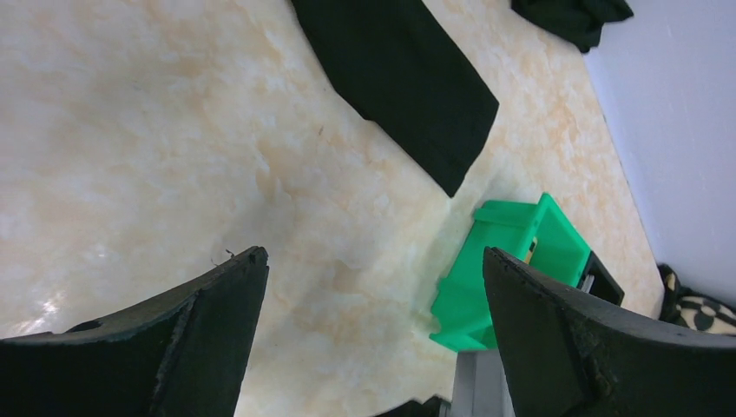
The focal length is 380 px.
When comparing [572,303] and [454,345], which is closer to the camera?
[572,303]

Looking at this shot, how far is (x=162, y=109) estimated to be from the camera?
253mm

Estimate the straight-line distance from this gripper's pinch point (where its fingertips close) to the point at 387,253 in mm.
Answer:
221

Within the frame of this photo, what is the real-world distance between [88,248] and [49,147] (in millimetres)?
65

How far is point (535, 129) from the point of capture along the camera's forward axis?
480 millimetres

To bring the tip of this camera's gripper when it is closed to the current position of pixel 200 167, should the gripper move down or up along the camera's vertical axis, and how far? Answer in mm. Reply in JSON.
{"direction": "up", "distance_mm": 49}

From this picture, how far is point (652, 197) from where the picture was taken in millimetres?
669

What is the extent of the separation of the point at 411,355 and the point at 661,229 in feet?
1.998

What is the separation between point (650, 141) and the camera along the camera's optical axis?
23.38 inches

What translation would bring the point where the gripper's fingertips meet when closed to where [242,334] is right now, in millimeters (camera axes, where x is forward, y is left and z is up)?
(-28, 43, -21)

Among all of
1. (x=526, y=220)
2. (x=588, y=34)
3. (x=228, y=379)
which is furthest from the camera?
(x=588, y=34)

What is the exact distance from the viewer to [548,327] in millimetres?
93

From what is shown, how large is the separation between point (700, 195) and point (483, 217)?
46.0cm

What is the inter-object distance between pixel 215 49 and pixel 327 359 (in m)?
0.272

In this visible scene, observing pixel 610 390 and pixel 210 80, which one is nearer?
pixel 610 390

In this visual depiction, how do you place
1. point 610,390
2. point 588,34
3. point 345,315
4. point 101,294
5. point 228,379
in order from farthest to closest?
point 588,34 → point 345,315 → point 101,294 → point 228,379 → point 610,390

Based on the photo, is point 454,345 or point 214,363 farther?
point 454,345

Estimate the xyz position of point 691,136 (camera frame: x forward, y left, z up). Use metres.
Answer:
(0.550, -0.471, 0.106)

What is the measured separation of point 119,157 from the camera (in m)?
0.242

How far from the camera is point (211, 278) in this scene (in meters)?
0.108

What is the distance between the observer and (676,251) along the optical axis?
72.8cm

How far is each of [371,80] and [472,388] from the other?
0.260m

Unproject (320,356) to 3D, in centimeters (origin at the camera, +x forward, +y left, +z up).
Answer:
(33.7, 4.8, -13.4)

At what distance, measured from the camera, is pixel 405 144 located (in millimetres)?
361

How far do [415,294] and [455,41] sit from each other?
0.269 meters

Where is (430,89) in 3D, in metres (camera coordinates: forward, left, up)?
(0.366, -0.055, 0.117)

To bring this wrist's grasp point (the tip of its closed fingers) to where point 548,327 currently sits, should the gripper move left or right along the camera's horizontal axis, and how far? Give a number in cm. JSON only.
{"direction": "right", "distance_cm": 4.4}
